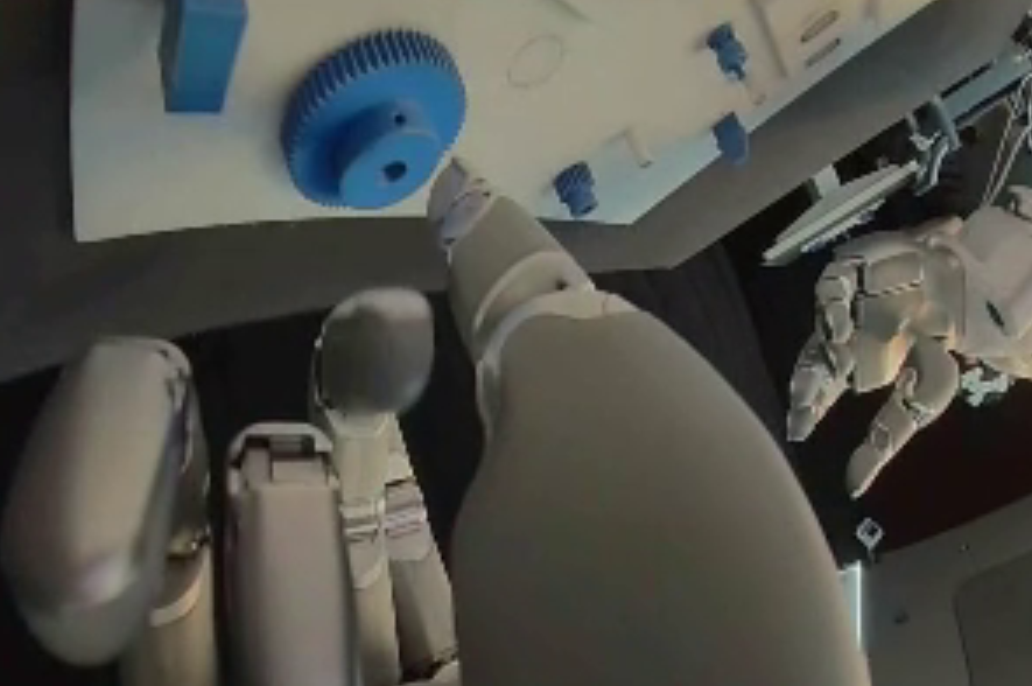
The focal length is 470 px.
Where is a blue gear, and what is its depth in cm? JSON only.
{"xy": [379, 113], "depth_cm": 12.2}
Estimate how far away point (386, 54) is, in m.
0.11
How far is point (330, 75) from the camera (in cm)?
11.2
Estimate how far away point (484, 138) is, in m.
0.18
